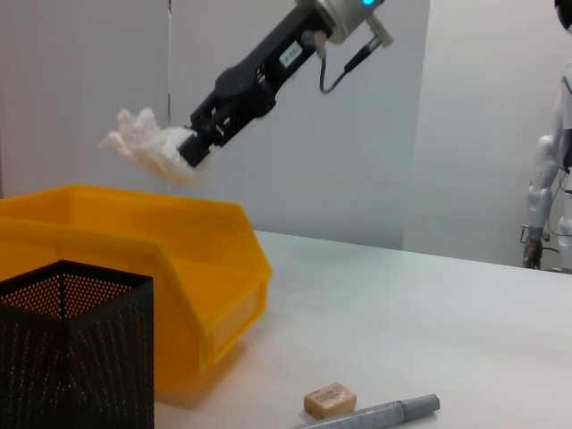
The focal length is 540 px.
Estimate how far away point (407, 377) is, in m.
0.44
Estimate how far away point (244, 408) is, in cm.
38.9
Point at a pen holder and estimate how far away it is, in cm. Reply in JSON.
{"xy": [76, 321], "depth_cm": 26.7}
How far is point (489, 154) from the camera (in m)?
2.48
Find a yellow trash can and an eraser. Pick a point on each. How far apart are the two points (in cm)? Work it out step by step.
Yellow trash can: pixel (201, 254), depth ~ 49.8 cm
Eraser: pixel (332, 401), depth ~ 38.0 cm
Gap across the image ~ 14.4 cm
Depth gap = 49.8 - 38.0 = 11.8 cm
Total distance = sqrt(gap across the image**2 + depth gap**2) = sqrt(14.4**2 + 11.8**2) = 18.6 cm
